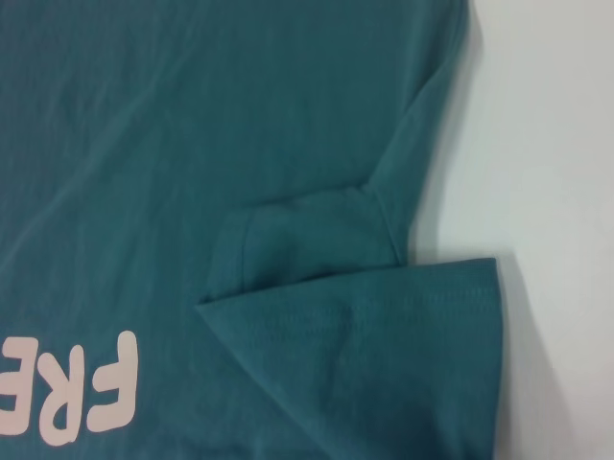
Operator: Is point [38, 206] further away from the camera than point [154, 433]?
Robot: yes
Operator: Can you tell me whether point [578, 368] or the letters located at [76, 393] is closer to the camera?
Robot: point [578, 368]
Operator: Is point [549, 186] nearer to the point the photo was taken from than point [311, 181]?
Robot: yes
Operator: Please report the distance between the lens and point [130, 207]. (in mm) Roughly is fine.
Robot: 325
